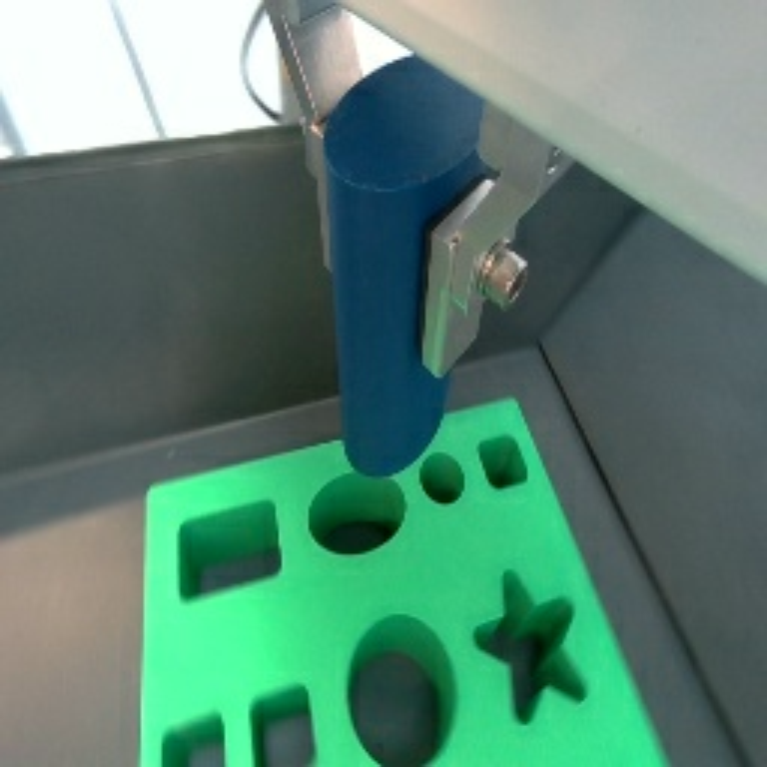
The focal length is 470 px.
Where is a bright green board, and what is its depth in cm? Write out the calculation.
Position in the image: (480, 576)
Edge pixels: (148, 584), (588, 584)
Size in the image = 588 - 148 = 440 px
Real size ≈ 23.2 cm
Depth = focal length × real size / size in the image = 470 × 23.2 / 440 = 24.8 cm
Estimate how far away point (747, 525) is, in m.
0.275
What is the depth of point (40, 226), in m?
0.247
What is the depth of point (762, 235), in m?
0.060
